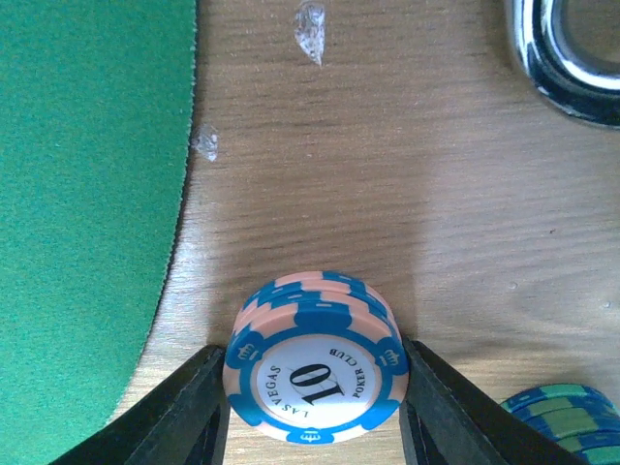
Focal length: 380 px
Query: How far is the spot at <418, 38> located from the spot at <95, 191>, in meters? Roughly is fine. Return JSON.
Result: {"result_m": 0.07}
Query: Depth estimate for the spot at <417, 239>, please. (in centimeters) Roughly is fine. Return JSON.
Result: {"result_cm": 8}
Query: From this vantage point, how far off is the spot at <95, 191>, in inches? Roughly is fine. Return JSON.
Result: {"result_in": 3}
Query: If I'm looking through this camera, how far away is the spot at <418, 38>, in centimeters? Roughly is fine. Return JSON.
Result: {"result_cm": 6}
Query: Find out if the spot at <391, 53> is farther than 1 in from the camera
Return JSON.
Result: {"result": true}
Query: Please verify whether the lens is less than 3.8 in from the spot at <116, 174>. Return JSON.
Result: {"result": true}
